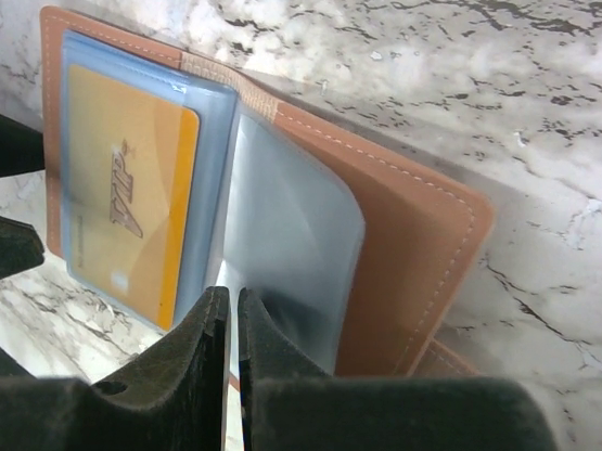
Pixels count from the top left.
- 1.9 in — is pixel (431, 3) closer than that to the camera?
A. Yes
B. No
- B
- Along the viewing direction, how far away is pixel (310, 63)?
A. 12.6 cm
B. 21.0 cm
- A
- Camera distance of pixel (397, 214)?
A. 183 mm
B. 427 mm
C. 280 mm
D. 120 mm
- D
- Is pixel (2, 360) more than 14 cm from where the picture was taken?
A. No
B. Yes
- B
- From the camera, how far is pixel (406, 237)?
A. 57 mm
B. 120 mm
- B
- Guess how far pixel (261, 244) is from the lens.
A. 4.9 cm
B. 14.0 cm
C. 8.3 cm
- B
